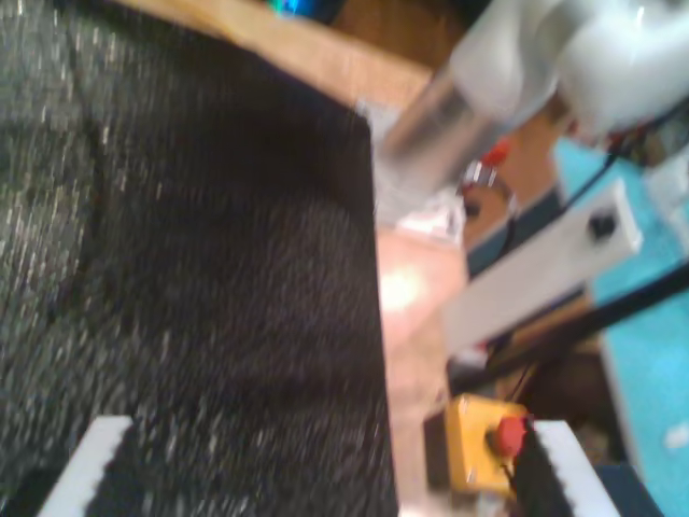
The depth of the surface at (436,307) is 65.8 cm.
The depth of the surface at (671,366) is 79.3 cm.
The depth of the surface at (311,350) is 46.8 cm.
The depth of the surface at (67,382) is 37.4 cm.
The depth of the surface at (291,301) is 48.3 cm.
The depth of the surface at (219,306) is 44.9 cm.
